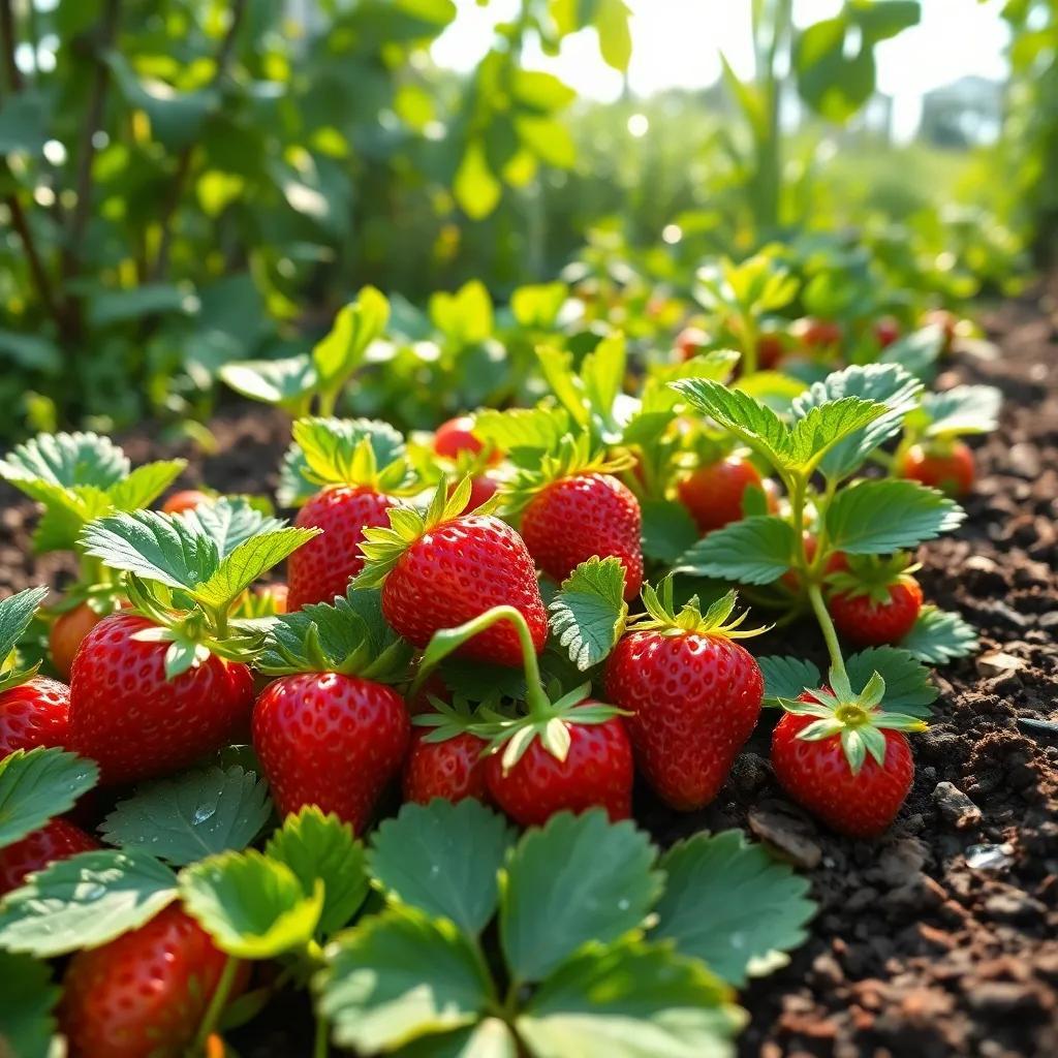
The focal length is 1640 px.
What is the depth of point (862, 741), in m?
0.356
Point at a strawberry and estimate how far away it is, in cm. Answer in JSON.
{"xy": [333, 708], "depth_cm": 34.6}
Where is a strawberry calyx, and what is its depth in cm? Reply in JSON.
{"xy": [850, 717], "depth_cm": 36.3}
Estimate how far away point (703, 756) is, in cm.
35.8
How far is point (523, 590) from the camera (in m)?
0.360
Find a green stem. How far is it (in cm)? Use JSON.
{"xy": [828, 629], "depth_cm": 39.8}
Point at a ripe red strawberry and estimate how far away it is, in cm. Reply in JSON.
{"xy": [685, 696], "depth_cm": 35.4}
